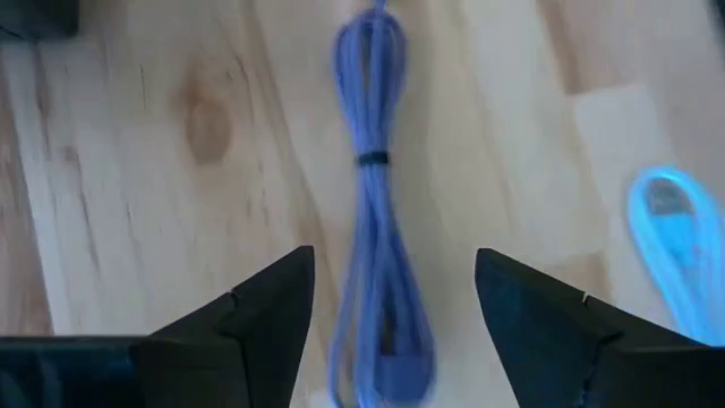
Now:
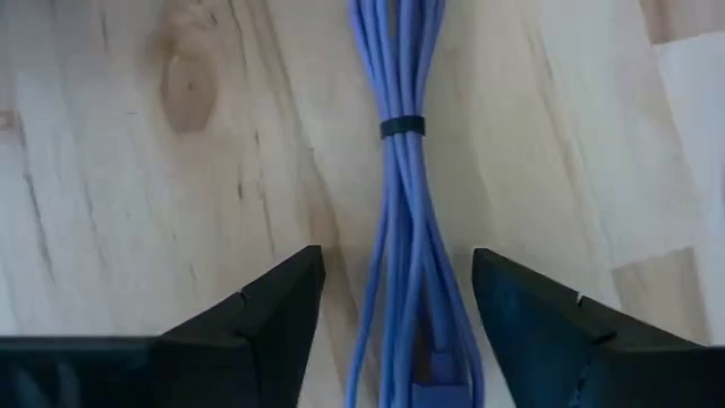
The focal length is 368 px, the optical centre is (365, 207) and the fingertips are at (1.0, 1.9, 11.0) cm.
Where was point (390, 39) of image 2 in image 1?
[361, 95]
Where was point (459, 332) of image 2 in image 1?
[416, 318]
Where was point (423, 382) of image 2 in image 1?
[384, 351]
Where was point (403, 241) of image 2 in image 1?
[370, 244]
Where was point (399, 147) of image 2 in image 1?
[368, 175]
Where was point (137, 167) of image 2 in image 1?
[167, 189]
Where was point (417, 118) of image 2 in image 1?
[384, 153]
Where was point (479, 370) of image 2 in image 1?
[432, 347]
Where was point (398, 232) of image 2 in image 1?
[368, 239]
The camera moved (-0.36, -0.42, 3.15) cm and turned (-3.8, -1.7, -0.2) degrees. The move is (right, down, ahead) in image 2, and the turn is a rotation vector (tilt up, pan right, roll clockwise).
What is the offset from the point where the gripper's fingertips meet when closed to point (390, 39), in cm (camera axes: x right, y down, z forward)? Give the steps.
In image 1: (361, 95)
Lens distortion: small
Without the rotation = (361, 95) rotated by (3.8, 1.7, 0.2) degrees = (372, 68)
Parallax in y = 68 - 39 = 29 px
Pixels from centre = 68 - 207 = -139 px
Depth = (focal length × move down - pixels from centre × move ahead) / parallax = (368 × (-0.42) - (-139) × 3.15) / 29 = (-154.56 - (-437.85)) / 29 = 283.29 / 29 = 9.8 cm
Right of the camera = (x - centre x) × depth / focal length = (390 - 365) × 9.8 / 368 = 0.7 cm
Down from the camera = (y - centre y) × depth / focal length = (39 - 207) × 9.8 / 368 = -4.5 cm
Offset = (right, down, depth) - fingertips = (0.7, -4.5, 9.8) - (1.0, 1.9, 11.0) = (-0.3, -6.4, -1.2) cm
Between the fingers? no
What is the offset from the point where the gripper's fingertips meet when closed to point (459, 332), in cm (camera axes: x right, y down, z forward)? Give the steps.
In image 1: (416, 318)
Lens distortion: small
Without the rotation = (416, 318) rotated by (3.8, 1.7, 0.2) degrees = (426, 292)
Parallax in y = 292 - 332 = -40 px
Pixels from centre = 292 - 207 = 85 px
Depth = (focal length × move down - pixels from centre × move ahead) / parallax = (368 × (-0.42) - 85 × 3.15) / (-40) = (-154.56 - 267.75) / (-40) = -422.31 / (-40) = 10.6 cm
Right of the camera = (x - centre x) × depth / focal length = (459 - 365) × 10.6 / 368 = 2.7 cm
Down from the camera = (y - centre y) × depth / focal length = (332 - 207) × 10.6 / 368 = 3.6 cm
Offset = (right, down, depth) - fingertips = (2.7, 3.6, 10.6) - (1.0, 1.9, 11.0) = (1.7, 1.7, -0.4) cm
Between the fingers? maybe
